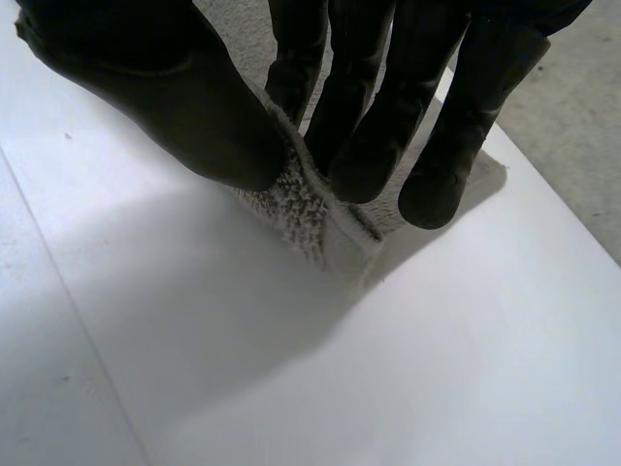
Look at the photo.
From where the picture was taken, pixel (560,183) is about 49.4 centimetres away.
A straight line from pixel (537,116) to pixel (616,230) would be 17.2 centimetres long.
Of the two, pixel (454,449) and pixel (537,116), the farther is pixel (537,116).
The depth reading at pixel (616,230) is 46.9 centimetres.
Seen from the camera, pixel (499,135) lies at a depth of 49.3 centimetres.
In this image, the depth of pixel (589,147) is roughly 46.5 centimetres.
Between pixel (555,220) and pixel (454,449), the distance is 33.8 centimetres.
